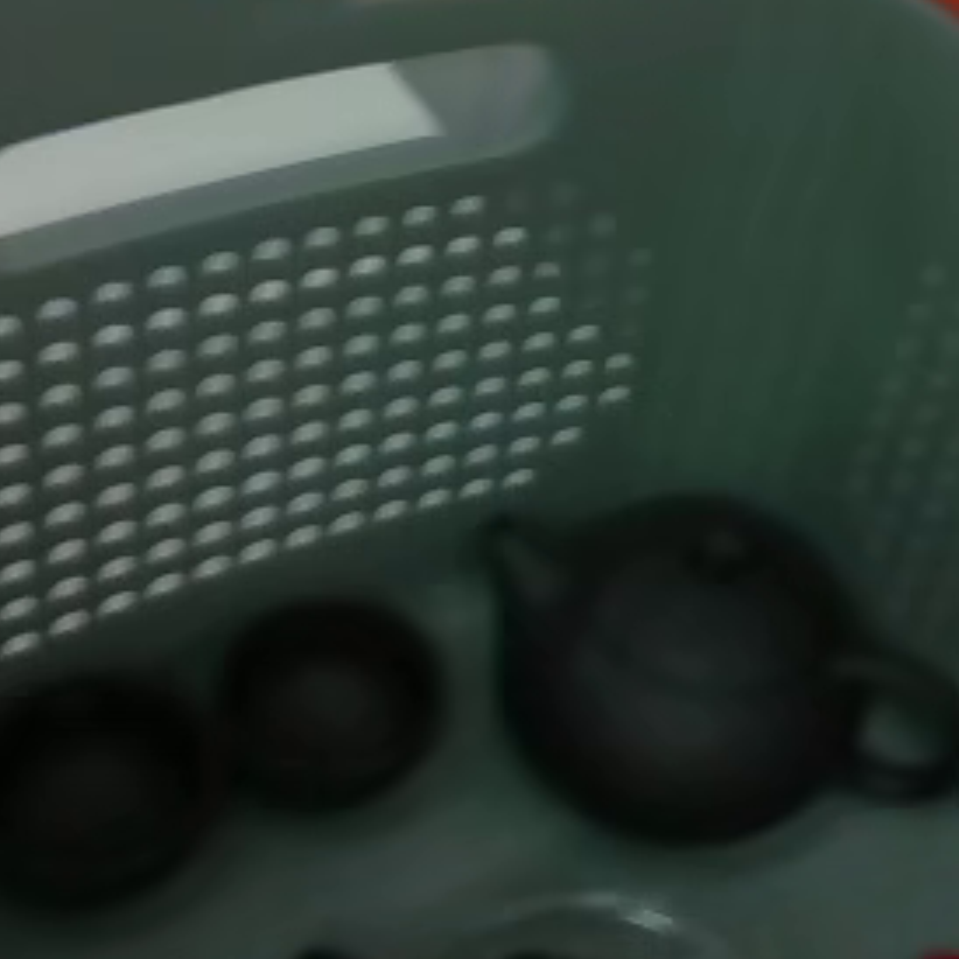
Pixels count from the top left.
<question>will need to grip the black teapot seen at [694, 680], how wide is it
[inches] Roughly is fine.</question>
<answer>3 inches.</answer>
